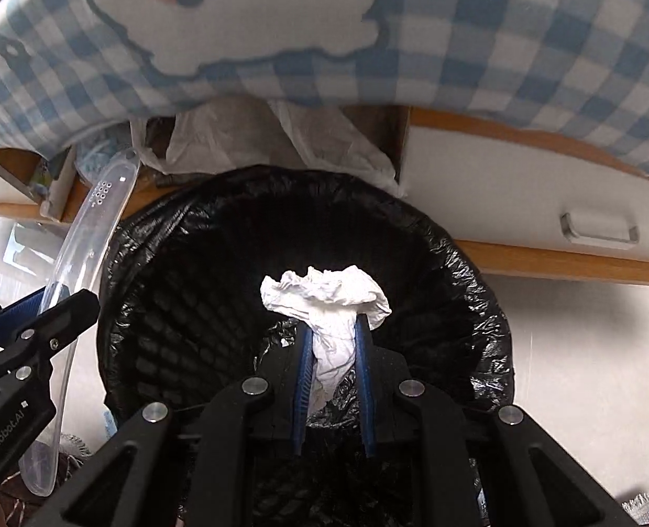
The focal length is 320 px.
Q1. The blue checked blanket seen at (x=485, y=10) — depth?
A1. About 0.061 m.

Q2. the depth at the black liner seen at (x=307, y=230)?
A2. About 0.254 m.

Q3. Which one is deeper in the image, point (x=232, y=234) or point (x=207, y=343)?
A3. Point (x=207, y=343).

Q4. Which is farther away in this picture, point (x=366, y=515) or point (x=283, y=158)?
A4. Point (x=283, y=158).

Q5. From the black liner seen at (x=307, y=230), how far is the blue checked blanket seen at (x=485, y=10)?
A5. About 0.207 m.

